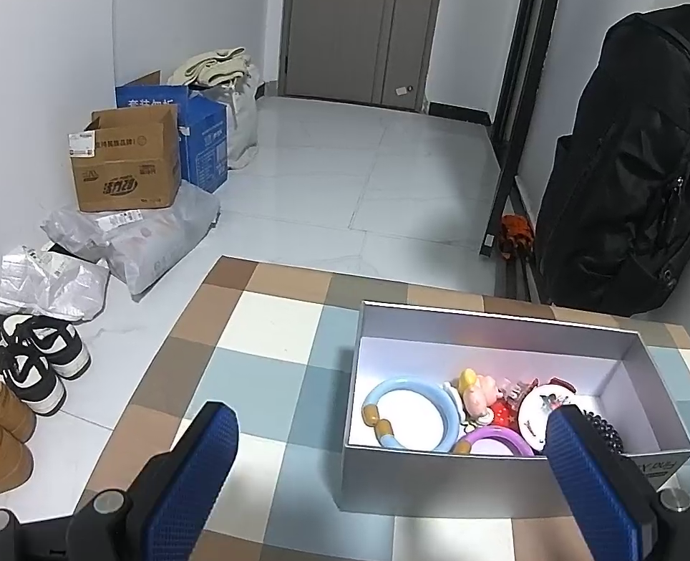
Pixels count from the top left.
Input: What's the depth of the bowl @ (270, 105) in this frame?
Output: I can't see the bowl here.
Input: Answer this for the image: the grey box @ (504, 477) closer to the camera than the spot at (88, 180)?
Output: Yes.
Input: Measure the straight-line distance from the spot at (173, 49) to the spot at (486, 514).
Output: Just about 165.5 cm.
